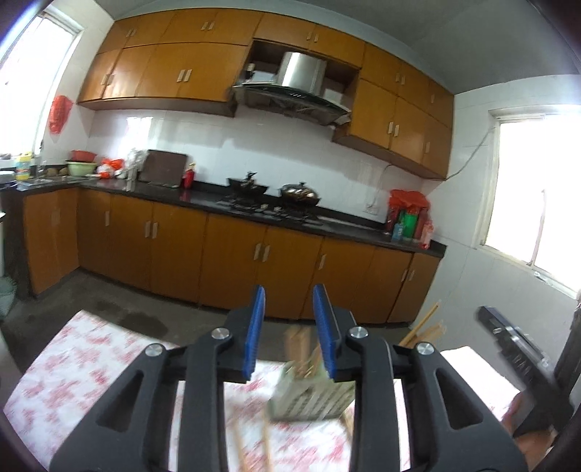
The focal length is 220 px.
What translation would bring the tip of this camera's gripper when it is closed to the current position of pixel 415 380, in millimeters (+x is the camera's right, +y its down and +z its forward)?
(46, 17, -72)

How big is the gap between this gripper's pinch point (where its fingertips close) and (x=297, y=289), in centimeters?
136.2

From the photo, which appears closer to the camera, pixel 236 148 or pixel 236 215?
pixel 236 215

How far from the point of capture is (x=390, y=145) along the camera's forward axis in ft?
4.903

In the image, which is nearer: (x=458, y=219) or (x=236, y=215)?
(x=236, y=215)

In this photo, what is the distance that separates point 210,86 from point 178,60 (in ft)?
1.289

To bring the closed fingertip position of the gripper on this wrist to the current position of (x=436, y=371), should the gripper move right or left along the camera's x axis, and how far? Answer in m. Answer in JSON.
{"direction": "right", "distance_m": 0.053}

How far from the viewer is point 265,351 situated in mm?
1194

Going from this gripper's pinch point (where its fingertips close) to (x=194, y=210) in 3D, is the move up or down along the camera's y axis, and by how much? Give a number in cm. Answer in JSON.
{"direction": "up", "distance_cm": 19.3}

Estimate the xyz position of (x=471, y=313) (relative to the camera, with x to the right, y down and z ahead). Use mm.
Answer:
(1351, 569, 1172)

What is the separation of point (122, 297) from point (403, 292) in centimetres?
213.5

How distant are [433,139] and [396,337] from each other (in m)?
1.728

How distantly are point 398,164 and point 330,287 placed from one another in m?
1.290

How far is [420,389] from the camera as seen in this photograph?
53mm

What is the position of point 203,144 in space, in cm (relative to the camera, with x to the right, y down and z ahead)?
(-70.7, -76.0, 163.4)

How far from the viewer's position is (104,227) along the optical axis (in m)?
1.150

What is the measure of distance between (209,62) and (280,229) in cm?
132.1

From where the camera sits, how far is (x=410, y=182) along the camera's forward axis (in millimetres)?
1964

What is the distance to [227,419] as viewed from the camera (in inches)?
9.59

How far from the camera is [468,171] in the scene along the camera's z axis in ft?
4.509

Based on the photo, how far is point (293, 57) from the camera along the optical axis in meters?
1.266

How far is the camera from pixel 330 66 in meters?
1.391

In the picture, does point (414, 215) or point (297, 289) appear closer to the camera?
point (297, 289)

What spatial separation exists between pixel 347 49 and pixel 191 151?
1.530m

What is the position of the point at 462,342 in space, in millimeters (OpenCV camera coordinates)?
(1312, 801, 1165)
